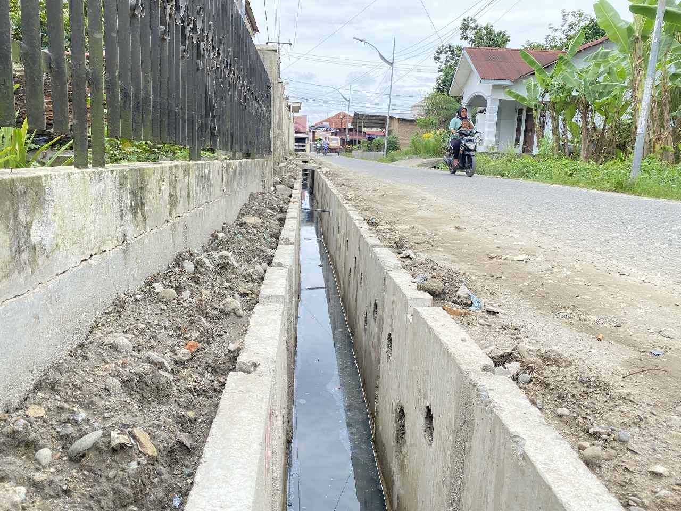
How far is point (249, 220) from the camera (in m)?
6.070
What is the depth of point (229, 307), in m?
3.098
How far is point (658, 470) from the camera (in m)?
1.712
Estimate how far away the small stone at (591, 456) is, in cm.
179.2
